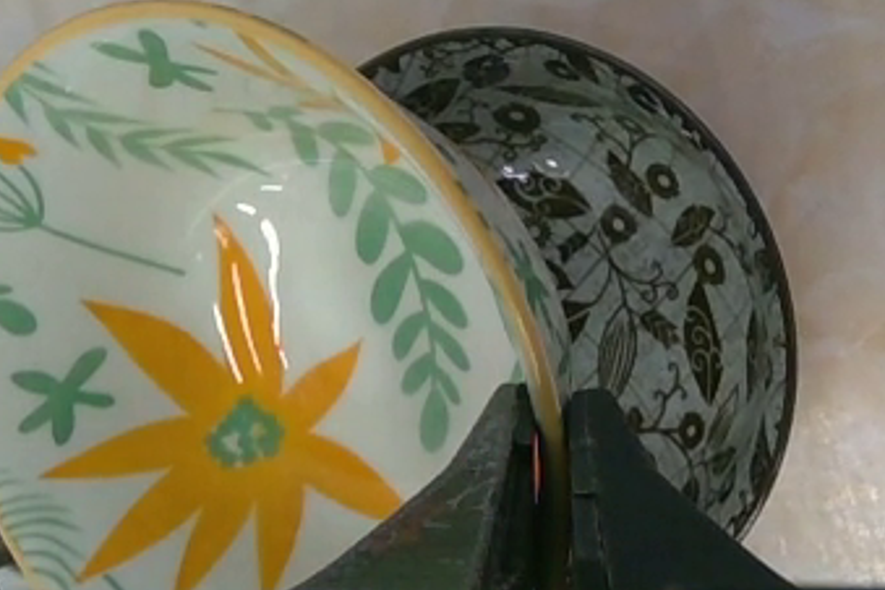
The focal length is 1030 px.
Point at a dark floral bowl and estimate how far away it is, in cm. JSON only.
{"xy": [643, 215], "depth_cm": 17.0}
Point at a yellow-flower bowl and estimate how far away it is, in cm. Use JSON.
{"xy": [236, 301], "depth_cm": 18.4}
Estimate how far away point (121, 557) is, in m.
0.172
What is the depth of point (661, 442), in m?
0.166
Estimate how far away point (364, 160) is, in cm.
16.7
